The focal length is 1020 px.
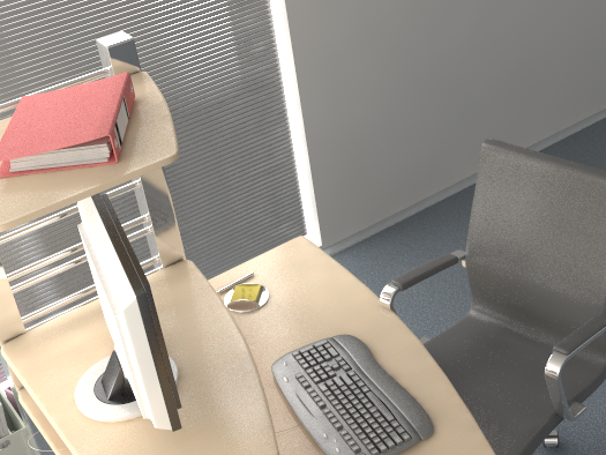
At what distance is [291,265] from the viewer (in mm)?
3135

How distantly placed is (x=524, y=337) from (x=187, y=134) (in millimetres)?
1550

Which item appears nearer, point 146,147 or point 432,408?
point 146,147

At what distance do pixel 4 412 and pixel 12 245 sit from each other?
0.59 metres

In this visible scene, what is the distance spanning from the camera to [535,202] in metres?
2.88

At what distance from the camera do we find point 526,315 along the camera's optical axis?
9.99 ft

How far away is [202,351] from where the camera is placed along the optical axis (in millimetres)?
2599

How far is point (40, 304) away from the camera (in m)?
3.86

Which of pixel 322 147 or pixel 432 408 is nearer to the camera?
pixel 432 408

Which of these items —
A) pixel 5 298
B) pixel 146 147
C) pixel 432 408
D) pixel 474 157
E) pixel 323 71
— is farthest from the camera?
pixel 474 157

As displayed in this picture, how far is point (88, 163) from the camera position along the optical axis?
88.4 inches

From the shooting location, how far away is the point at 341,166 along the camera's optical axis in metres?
4.31

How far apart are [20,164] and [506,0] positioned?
2803 mm

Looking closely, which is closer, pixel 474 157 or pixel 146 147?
pixel 146 147

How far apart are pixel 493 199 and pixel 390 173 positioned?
1.53 metres

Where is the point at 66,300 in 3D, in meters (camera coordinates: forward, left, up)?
(2.84, 0.63, -0.19)

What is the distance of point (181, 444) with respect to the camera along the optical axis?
7.67ft

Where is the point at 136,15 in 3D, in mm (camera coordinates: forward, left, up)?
(3601, 575, 738)

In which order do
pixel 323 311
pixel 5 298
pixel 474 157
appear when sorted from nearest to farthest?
pixel 5 298
pixel 323 311
pixel 474 157

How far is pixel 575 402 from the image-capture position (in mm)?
2783

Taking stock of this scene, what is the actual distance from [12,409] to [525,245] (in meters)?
1.84

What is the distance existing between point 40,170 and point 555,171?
1.38 meters

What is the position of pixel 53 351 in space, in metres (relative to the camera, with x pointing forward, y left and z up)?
(2.69, 0.63, -0.31)
